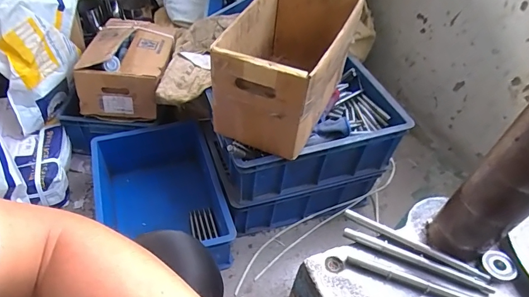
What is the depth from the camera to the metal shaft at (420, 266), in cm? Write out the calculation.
Edge pixels: (343, 232), (493, 293)
Actual span across the view ≈ 18.8 cm
Apparent span = √((493 − 343)² + (293 − 232)²) = 162 px
Focal length ≈ 370 px
Depth = focal length × actual span ÷ apparent span = 370 × 18.8 ÷ 162 = 42.9 cm
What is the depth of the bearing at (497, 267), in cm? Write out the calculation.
Edge pixels: (486, 251), (512, 280)
Actual span across the view ≈ 4.4 cm
Apparent span = √((512 − 486)² + (280 − 251)²) = 39 px
Depth = focal length × actual span ÷ apparent span = 370 × 4.4 ÷ 39 = 41.7 cm
